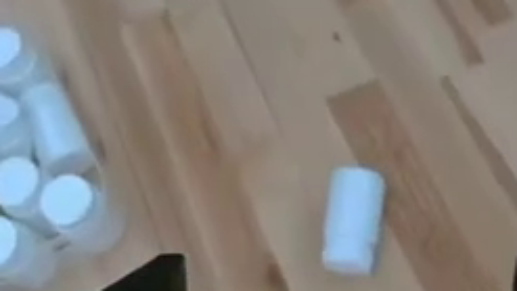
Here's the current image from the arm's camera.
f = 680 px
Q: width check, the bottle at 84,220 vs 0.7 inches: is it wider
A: Yes.
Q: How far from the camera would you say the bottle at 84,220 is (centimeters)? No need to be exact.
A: Somewhere near 46 centimeters.
